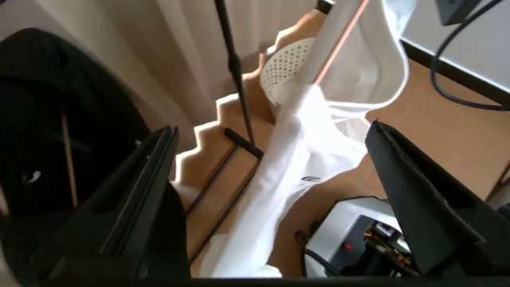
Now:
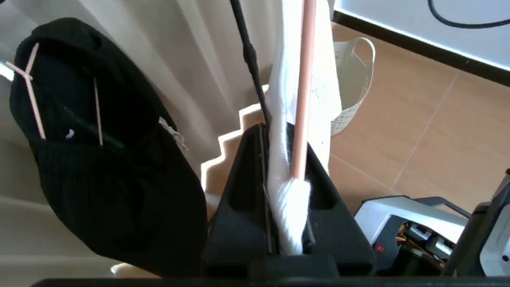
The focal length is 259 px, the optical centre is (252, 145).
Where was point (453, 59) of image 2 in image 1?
[427, 60]
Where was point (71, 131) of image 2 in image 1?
[36, 174]
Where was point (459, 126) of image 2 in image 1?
[426, 126]
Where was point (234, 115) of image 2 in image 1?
[211, 106]
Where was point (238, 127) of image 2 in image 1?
[215, 118]
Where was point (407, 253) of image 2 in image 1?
[372, 250]
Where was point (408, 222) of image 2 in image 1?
[375, 221]
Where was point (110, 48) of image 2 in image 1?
[77, 61]
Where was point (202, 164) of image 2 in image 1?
[177, 155]
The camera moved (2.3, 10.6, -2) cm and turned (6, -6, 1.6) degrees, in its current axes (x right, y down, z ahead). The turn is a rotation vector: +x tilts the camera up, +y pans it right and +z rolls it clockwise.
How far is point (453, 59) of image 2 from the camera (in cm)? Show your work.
Same point in image 1: (427, 60)
Lens distortion: small
Corrected for the turn = (427, 60) rotated by (-6, 6, -1.6) degrees = (461, 78)
Disparity in y = 78 − 59 = 19 px
Pixels from centre = 78 − 145 = -67 px
Depth = (focal length × move down − pixels from centre × move ahead) / disparity = (259 × 10.6 − (-67) × (-2)) / 19 = (2745.4 − 134) / 19 = 2611.4 / 19 = 137.4 cm
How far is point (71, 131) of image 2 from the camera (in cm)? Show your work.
Same point in image 1: (36, 174)
Lens distortion: small
Corrected for the turn = (36, 174) rotated by (-6, 6, -1.6) degrees = (76, 204)
Disparity in y = 204 − 131 = 73 px
Pixels from centre = 204 − 145 = 59 px
Depth = (focal length × move down − pixels from centre × move ahead) / disparity = (259 × 10.6 − 59 × (-2)) / 73 = (2745.4 − (-118)) / 73 = 2863.4 / 73 = 39.2 cm
